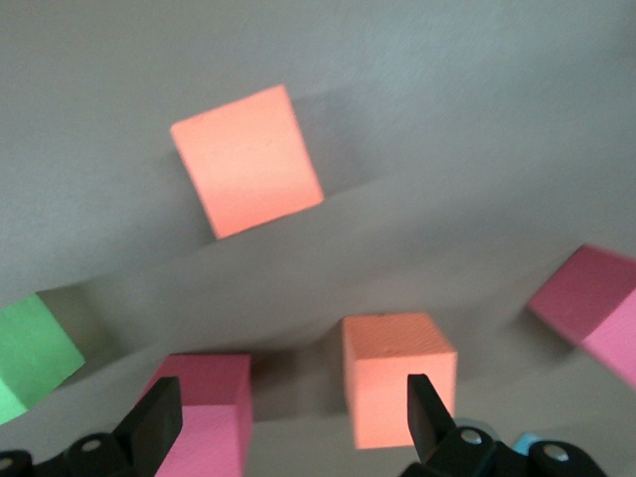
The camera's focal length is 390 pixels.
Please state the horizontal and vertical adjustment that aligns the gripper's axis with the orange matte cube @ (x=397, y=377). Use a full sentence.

Move the gripper 5.6 cm to the right and 2.7 cm down.

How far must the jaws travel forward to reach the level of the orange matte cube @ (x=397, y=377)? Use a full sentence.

In the pointing direction, the distance still to close between the jaws and the orange matte cube @ (x=397, y=377) is 5.6 cm.

